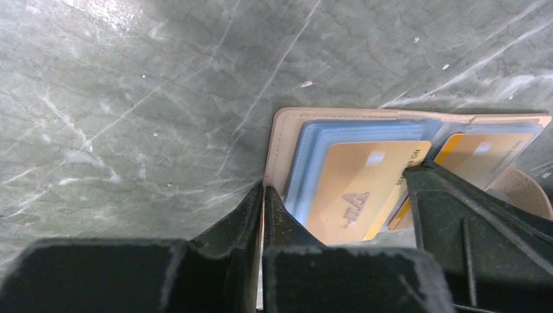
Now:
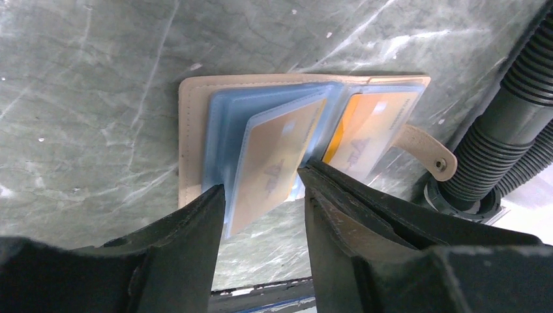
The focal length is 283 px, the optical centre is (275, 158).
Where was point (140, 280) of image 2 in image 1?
on the gripper
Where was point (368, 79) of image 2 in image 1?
[472, 118]
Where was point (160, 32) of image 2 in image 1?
[284, 47]
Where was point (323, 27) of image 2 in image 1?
[442, 58]
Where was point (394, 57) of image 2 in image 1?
[510, 97]
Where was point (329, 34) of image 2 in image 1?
[446, 66]
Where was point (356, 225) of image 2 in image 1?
on the gripper
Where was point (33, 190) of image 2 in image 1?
[135, 179]
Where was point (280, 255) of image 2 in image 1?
hidden
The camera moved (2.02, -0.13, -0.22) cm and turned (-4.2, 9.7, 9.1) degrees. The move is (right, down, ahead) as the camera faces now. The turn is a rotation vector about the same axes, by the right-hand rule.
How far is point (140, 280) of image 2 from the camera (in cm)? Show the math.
In image 1: it moves with the camera, so can't triangulate
Estimated depth ≈ 5.6 cm
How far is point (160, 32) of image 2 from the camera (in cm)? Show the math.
In image 1: (284, 47)
Lens distortion: small
Without the rotation = (284, 47) rotated by (4.2, -9.7, -9.1) degrees = (215, 24)
Parallax in x = 215 − 160 = 55 px
Pixels from centre = 215 − 275 = -60 px
Depth = (focal length × move right − pixels from centre × move ahead) / parallax = (283 × 2.02 − (-60) × (-0.22)) / 55 = (571.66 − 13.2) / 55 = 558.46 / 55 = 10.2 cm
